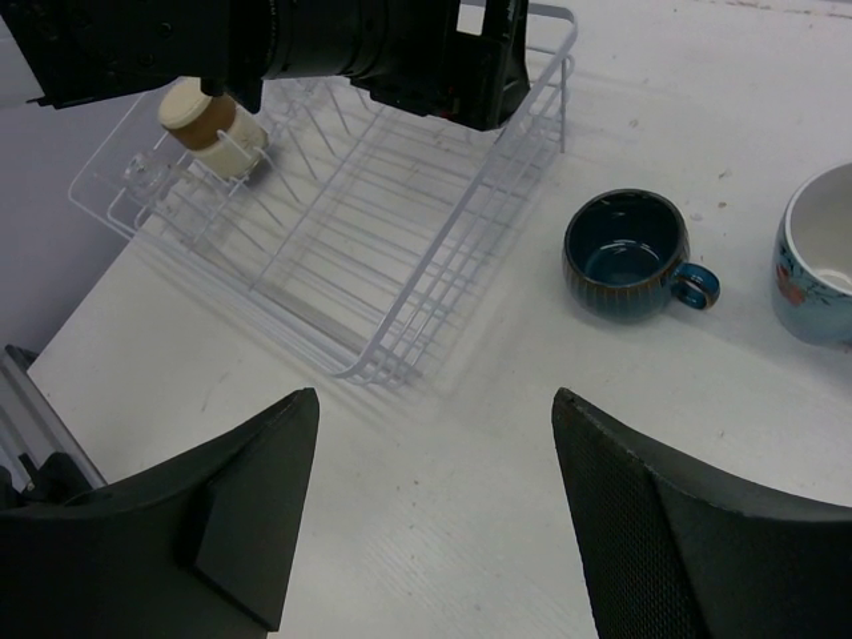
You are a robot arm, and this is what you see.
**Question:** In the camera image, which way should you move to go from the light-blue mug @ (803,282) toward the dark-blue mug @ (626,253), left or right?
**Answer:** Left

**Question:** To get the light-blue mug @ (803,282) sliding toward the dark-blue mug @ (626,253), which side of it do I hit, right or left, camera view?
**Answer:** Right

